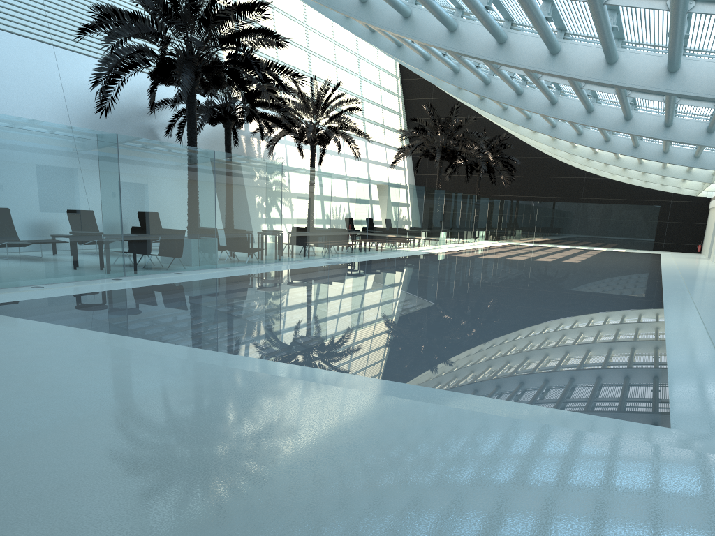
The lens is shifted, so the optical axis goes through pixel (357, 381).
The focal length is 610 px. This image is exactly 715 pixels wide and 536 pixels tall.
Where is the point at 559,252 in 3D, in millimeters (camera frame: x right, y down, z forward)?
(10369, -6617, 31227)

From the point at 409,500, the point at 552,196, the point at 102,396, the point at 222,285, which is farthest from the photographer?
the point at 552,196

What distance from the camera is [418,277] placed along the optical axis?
49.8 feet

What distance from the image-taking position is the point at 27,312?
8.14m

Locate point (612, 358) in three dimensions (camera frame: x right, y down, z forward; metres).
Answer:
(2.95, -0.26, 7.05)

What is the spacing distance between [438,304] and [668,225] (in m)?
32.8

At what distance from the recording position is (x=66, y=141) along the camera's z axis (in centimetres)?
1040

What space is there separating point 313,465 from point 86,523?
1.26 m

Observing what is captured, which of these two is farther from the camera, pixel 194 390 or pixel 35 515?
pixel 194 390

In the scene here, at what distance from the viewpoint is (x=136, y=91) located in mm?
20327

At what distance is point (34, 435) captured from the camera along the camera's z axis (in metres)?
3.83

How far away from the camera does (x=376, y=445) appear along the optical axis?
3935 mm

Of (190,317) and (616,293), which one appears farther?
(616,293)

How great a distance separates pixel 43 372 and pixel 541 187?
39.6 meters

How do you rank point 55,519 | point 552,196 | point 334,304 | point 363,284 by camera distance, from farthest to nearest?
1. point 552,196
2. point 363,284
3. point 334,304
4. point 55,519

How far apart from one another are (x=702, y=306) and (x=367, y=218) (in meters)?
12.4

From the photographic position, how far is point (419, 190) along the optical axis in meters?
25.7

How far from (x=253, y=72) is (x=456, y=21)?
16.0 feet

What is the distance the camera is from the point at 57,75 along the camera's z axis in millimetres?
17649

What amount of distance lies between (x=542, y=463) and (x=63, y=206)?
9857 millimetres

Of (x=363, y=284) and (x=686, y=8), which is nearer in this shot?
(x=686, y=8)

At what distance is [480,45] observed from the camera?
35.7 ft

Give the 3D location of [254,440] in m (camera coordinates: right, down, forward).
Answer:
(-0.66, 0.38, 3.92)
